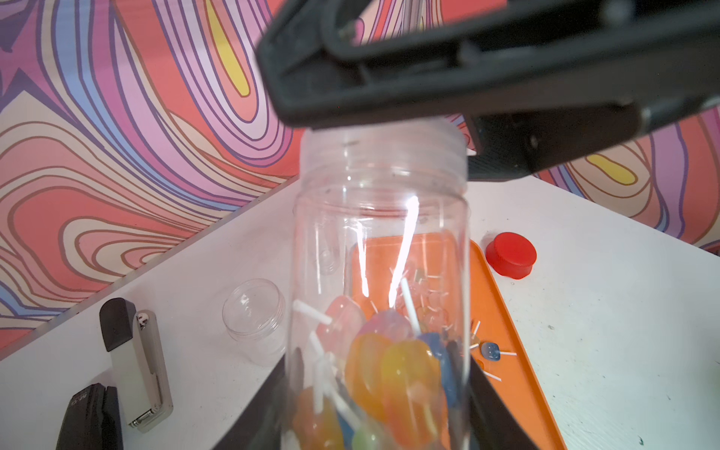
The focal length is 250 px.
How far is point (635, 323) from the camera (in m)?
0.355
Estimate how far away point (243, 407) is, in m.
0.295
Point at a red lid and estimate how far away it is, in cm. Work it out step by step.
Pixel: (511, 254)
Opposite edges: (496, 271), (527, 240)
Size in pixels = sqrt((527 - 496)^2 + (271 - 240)^2) = 44 px
Real size: about 7.2 cm
Distance = focal length * real size / size in pixels = 250 * 7.2 / 44 = 40.9 cm
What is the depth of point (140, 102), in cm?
35.5
